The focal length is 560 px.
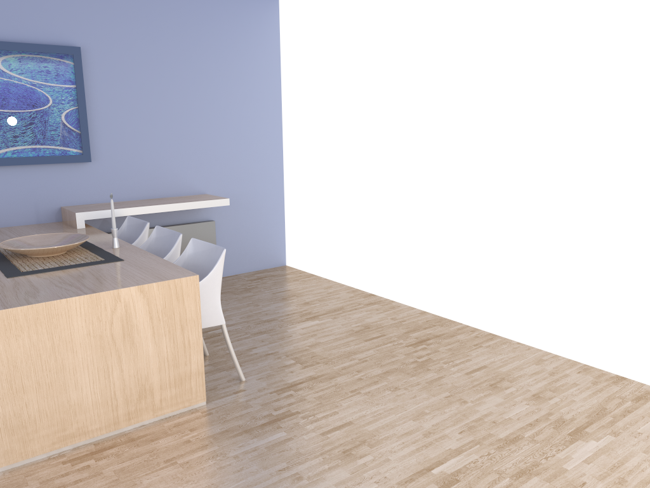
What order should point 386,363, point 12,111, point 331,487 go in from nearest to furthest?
point 331,487 < point 386,363 < point 12,111

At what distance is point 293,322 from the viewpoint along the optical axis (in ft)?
14.0

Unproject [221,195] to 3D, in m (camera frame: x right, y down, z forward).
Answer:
(-1.00, -0.47, 5.47)

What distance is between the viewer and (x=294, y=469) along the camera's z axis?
96.1 inches

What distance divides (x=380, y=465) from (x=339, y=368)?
1.03 metres

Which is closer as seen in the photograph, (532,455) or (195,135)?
(532,455)

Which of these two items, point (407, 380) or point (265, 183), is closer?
point (407, 380)

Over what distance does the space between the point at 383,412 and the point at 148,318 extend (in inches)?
50.4

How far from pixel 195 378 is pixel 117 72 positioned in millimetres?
2967

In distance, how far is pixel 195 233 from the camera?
17.3 feet

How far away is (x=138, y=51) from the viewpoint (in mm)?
4793

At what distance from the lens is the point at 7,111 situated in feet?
13.8

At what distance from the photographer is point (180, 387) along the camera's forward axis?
2.91 meters

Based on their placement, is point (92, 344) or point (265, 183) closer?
point (92, 344)

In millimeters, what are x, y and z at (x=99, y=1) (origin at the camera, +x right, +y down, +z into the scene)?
(-1818, -1956, 4547)

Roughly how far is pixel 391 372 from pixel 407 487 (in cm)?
111

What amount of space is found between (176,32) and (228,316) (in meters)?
2.55

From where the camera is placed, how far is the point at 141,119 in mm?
4897

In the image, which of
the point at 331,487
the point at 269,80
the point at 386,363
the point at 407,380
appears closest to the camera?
the point at 331,487

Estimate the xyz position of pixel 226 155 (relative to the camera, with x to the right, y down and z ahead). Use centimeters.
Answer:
(-95, -85, 544)

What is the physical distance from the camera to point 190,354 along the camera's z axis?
292 cm

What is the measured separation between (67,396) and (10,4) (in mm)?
3172

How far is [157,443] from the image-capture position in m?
2.65
